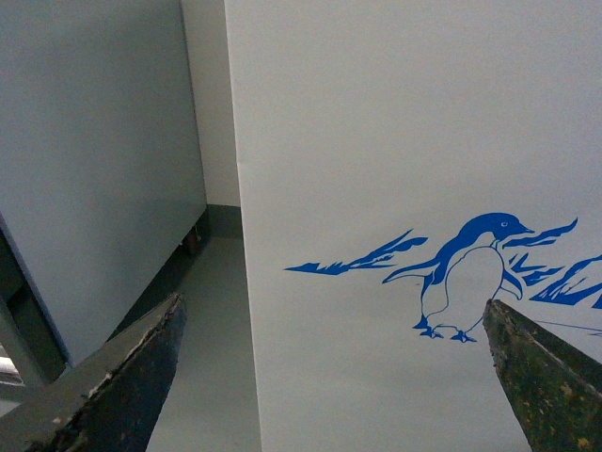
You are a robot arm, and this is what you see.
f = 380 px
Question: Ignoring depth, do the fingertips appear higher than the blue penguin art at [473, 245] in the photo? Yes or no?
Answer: No

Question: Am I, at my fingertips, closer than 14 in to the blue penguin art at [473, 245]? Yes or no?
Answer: Yes

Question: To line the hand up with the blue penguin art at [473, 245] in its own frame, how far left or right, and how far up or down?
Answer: 4.9 in right, 3.3 in down

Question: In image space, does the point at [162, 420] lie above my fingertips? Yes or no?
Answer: No

